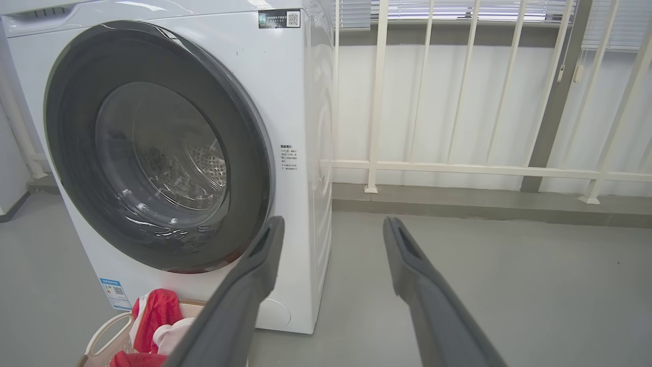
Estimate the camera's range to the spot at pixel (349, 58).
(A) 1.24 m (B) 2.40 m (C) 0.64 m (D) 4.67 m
A
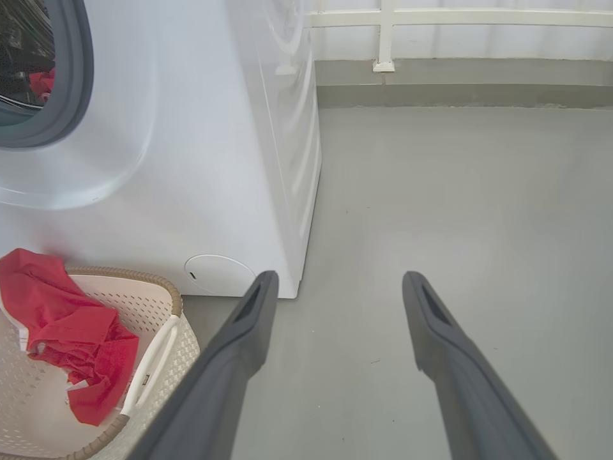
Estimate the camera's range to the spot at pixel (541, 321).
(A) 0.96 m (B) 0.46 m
B
